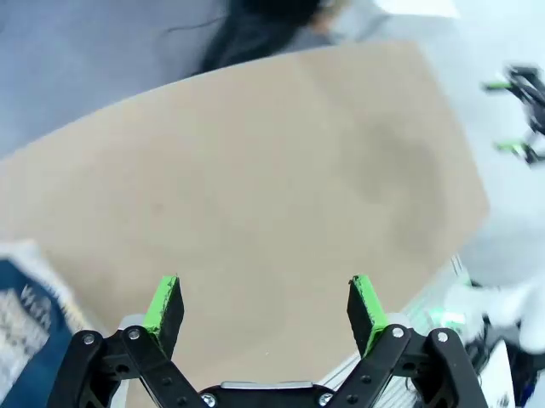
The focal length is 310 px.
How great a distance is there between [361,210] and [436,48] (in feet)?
3.341

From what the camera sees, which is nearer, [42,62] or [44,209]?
[44,209]

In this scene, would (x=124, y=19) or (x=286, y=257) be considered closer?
(x=286, y=257)

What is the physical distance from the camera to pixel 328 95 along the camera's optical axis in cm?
59.9

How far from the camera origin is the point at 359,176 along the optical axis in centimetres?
59.5

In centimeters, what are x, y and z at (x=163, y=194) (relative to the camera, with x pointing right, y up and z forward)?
(-16.8, 2.2, 45.7)

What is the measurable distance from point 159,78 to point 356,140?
46.65 inches

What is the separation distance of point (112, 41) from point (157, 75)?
0.348m

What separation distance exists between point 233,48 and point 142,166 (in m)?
0.721

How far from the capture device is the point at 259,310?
0.482 m

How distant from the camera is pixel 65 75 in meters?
1.192

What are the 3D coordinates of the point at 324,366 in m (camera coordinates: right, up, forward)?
(0.094, -0.290, 0.507)

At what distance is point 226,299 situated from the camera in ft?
1.530

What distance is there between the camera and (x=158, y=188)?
455 mm

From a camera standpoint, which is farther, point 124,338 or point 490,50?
point 490,50

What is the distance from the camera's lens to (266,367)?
18.51 inches

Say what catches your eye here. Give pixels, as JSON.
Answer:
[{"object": "shopping bag", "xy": [25, 315]}]

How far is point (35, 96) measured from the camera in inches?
44.17
